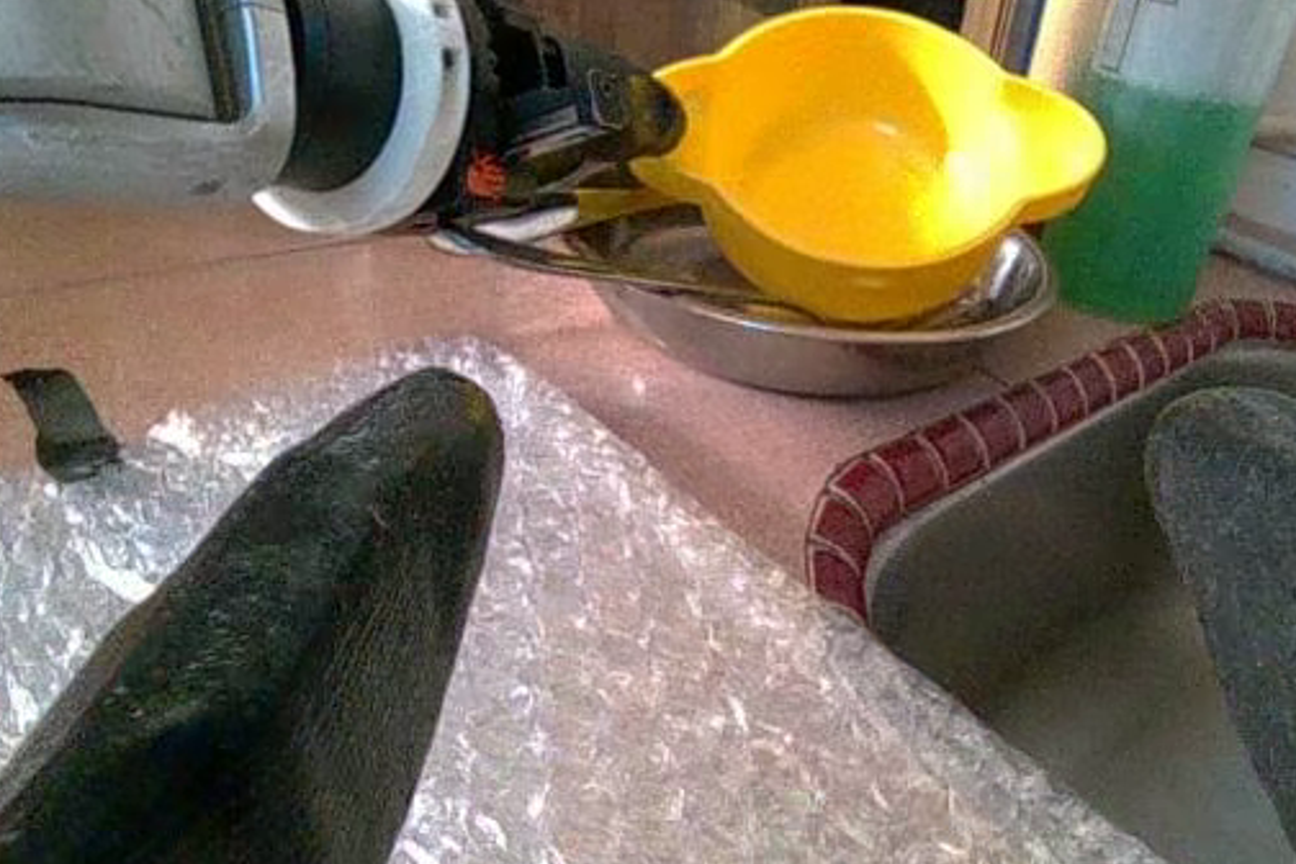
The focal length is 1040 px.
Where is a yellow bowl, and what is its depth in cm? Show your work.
Position in the image: (860, 158)
Edge pixels: (683, 62), (998, 241)
Size in the image = √((998 - 683)² + (241 - 62)²) = 362 px
True size ≈ 11.1 cm
Depth = focal length × true size / size in the image = 1040 × 11.1 / 362 = 31.9 cm
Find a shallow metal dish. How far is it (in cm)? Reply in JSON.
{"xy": [780, 351], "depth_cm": 28.5}
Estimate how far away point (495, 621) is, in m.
0.180
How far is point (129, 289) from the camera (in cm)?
31.1
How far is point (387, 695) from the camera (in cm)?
7.1
